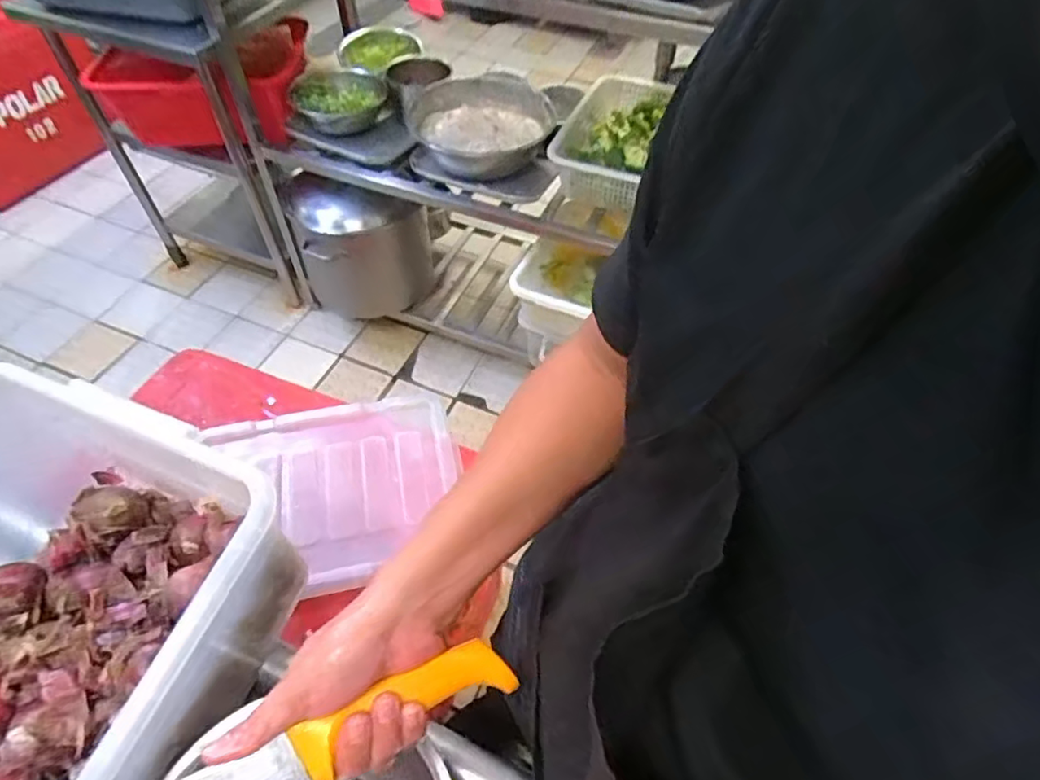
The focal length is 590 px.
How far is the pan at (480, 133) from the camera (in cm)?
142.9
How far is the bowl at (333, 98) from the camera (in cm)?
149.6
